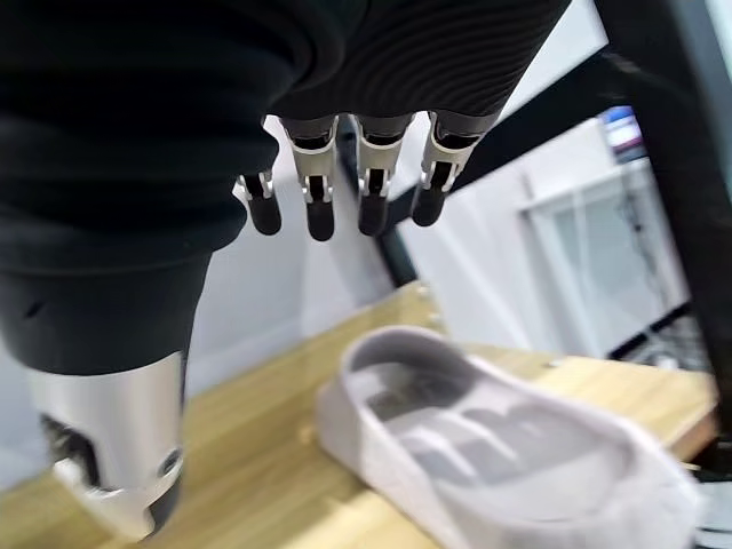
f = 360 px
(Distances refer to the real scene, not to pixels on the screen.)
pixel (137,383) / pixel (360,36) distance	7 cm
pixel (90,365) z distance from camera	6 cm
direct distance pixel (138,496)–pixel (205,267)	5 cm
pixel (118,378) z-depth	6 cm
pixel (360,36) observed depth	6 cm
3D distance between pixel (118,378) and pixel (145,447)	2 cm
